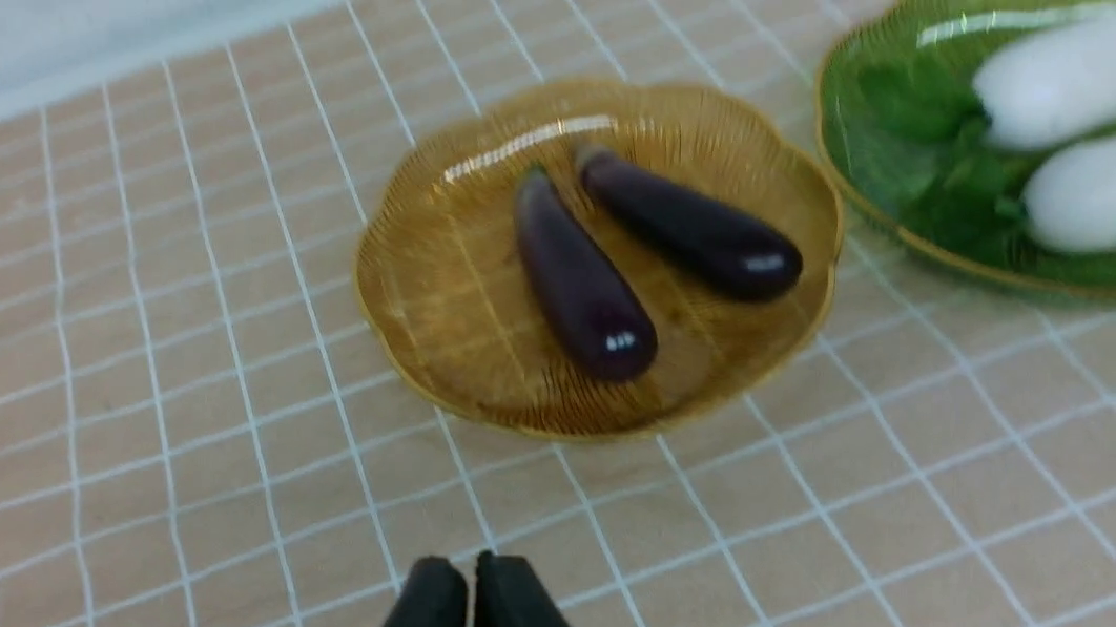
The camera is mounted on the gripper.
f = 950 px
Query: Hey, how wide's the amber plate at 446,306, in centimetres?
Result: 24.3 centimetres wide.
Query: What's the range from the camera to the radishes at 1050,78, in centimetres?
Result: Depth: 47.7 centimetres.
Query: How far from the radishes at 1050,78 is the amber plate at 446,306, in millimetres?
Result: approx 326 millimetres
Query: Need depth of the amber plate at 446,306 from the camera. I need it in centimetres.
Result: 52.6 centimetres, roughly.
